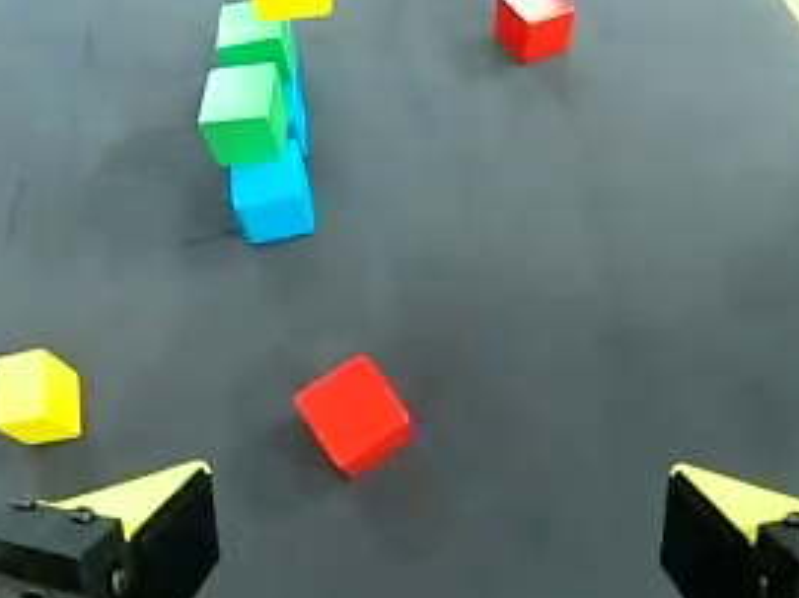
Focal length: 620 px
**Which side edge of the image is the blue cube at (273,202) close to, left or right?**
left

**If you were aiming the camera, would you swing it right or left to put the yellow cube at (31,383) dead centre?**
left

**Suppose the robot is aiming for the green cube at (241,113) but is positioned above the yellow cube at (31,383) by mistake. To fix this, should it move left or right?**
right

